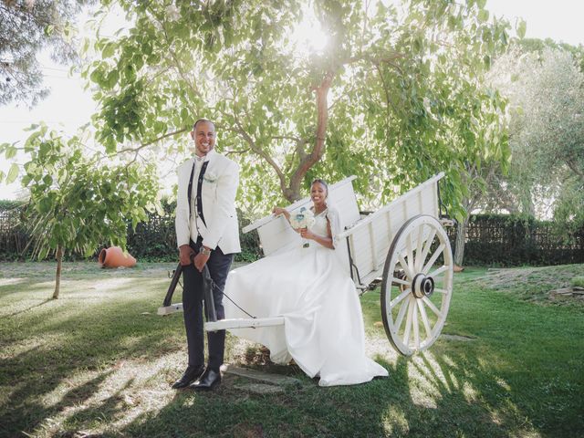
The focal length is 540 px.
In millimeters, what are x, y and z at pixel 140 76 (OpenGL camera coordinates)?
(-1518, 1435, -5473)

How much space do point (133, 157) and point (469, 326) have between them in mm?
4161

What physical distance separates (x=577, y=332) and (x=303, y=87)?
3.96m

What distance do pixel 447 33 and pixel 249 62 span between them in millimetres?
2250

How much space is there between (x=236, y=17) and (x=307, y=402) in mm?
2653

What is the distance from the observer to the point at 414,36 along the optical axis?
15.9 ft

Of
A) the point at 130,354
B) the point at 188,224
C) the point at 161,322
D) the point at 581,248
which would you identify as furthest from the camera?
the point at 581,248

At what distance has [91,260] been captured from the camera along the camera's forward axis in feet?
46.0

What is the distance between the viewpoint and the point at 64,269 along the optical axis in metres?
12.0

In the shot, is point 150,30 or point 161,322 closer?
point 150,30

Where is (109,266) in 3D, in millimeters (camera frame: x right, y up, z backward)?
(-4137, -1089, -12375)

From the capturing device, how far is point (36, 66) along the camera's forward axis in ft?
30.1

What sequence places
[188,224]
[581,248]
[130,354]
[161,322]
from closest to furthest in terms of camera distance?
[188,224], [130,354], [161,322], [581,248]

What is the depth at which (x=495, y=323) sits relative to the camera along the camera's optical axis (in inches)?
250

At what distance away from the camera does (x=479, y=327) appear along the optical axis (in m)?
6.10

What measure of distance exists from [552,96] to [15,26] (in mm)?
13145

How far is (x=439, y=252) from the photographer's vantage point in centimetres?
497

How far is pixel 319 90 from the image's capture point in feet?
17.9

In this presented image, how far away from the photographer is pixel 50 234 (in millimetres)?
4973

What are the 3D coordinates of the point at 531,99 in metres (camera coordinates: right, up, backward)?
(6.63, 3.29, -15.06)

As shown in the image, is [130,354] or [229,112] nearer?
[130,354]

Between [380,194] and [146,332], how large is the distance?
10.6 feet

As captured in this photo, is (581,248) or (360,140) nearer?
(360,140)
